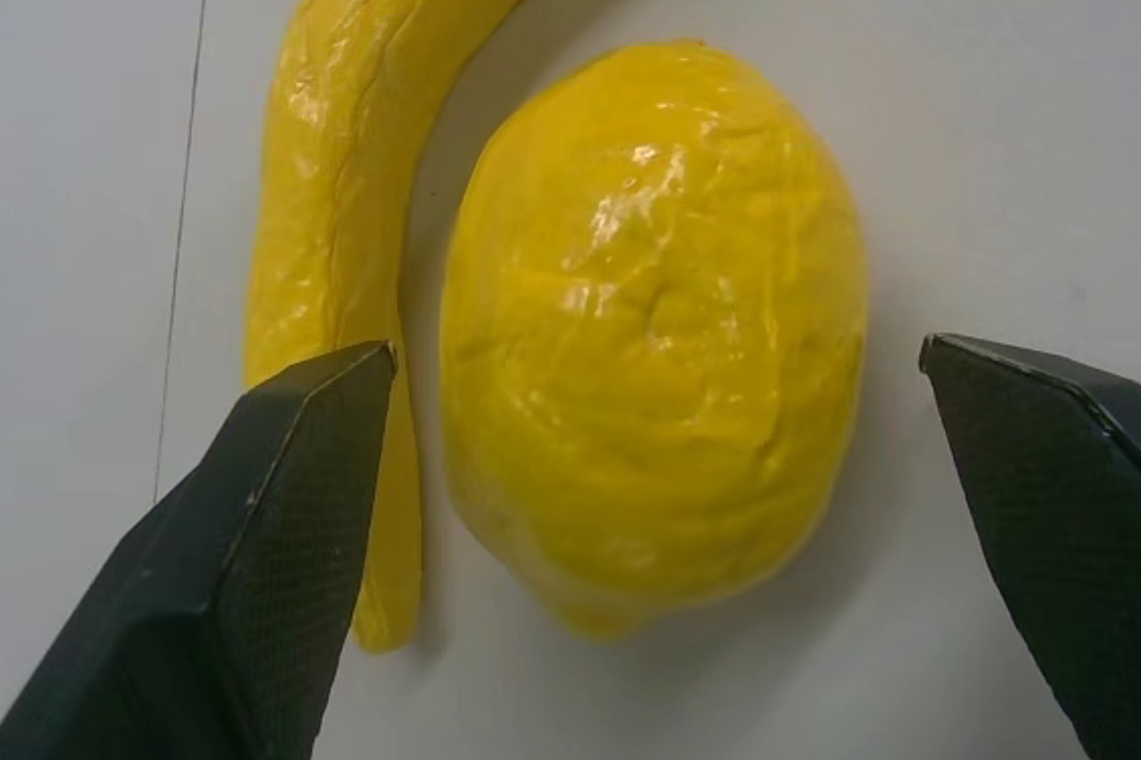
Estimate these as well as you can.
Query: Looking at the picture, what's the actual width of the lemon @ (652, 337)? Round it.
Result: Just about 2 inches.
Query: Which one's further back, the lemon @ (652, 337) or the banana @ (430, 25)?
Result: Probably the banana.
